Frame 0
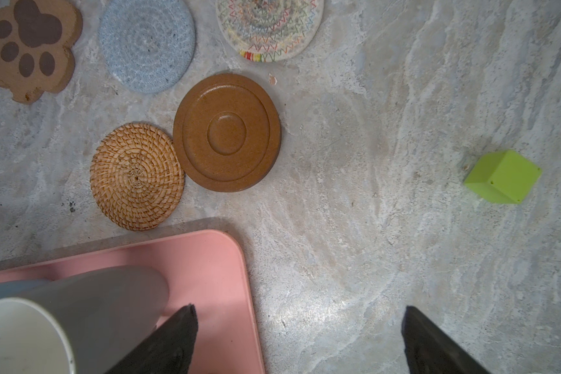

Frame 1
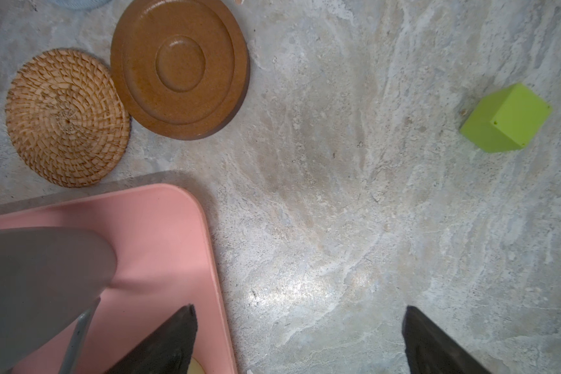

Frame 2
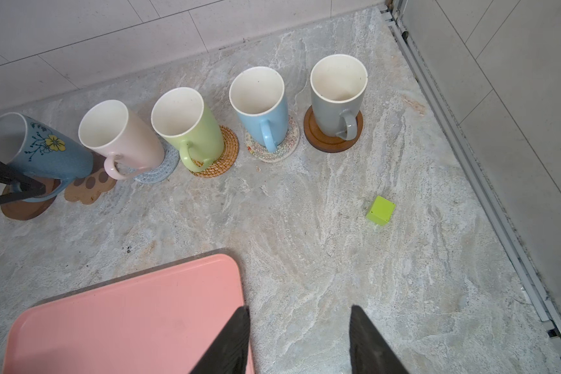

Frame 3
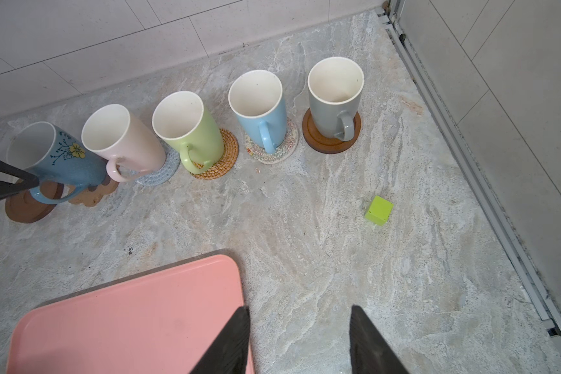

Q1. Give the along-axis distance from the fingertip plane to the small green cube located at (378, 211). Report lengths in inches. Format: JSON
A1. {"answer_in": 8.7}

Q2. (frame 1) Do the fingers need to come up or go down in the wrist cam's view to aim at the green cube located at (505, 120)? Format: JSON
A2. {"answer": "up"}

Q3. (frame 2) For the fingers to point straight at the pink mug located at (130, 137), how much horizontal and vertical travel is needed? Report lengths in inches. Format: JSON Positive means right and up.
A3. {"right_in": -10.2, "up_in": 0.3}

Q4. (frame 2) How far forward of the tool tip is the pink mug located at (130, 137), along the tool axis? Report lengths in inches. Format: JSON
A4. {"answer_in": 10.7}

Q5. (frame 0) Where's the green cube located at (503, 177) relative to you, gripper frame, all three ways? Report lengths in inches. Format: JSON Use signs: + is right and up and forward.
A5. {"right_in": 6.3, "up_in": 0.8, "forward_in": 3.8}

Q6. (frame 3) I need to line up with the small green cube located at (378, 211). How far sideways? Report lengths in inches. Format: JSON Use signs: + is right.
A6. {"right_in": 4.9}

